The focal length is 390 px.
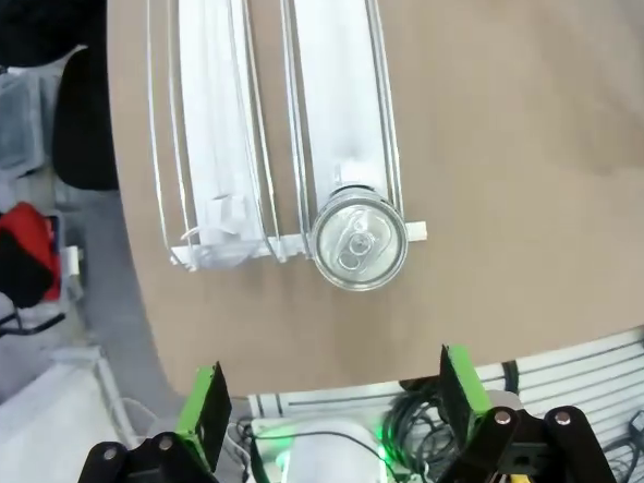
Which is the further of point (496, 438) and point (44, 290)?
point (44, 290)

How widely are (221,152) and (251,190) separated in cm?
4.6

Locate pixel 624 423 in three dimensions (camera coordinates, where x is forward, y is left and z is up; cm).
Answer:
(53.7, -58.3, -34.3)

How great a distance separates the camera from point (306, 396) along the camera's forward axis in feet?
1.805

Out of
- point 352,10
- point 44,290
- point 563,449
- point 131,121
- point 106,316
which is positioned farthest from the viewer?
point 106,316

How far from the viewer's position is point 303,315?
382 millimetres

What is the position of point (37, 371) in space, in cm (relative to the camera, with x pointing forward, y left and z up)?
(145.9, 135.5, -60.3)

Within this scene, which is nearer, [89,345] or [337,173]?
[337,173]

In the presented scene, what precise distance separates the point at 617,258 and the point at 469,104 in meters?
0.242

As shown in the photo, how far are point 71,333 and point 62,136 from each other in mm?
934

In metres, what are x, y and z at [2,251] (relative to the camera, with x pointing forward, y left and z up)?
(1.081, 1.139, -0.024)

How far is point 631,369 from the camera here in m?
0.519

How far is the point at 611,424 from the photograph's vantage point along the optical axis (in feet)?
1.766

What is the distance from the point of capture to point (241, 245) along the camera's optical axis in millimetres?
356

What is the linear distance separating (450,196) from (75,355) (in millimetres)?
1661

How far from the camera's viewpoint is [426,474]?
0.503 metres

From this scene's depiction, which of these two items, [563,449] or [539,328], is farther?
[539,328]

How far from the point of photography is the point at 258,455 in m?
0.566

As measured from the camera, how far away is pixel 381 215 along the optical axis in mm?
216

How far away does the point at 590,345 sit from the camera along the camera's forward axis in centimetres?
51.6

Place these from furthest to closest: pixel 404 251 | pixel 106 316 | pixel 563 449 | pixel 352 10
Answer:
pixel 106 316 > pixel 352 10 > pixel 404 251 > pixel 563 449

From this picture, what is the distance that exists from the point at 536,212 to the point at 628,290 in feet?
0.548

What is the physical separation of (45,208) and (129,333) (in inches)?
24.24
